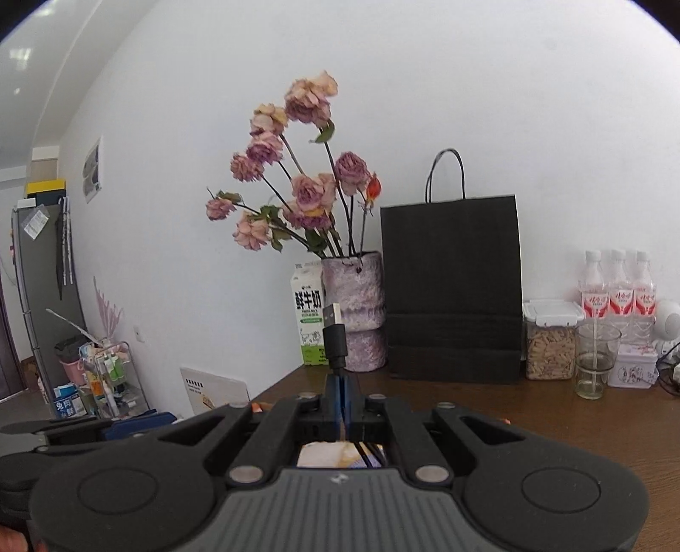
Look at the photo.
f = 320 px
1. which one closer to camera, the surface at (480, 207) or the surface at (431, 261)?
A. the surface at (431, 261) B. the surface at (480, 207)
B
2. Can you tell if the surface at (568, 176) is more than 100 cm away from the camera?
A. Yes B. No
B
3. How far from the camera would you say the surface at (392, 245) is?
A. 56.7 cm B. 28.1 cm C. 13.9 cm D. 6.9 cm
A
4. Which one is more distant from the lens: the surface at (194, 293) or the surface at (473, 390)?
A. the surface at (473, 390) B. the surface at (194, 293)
B
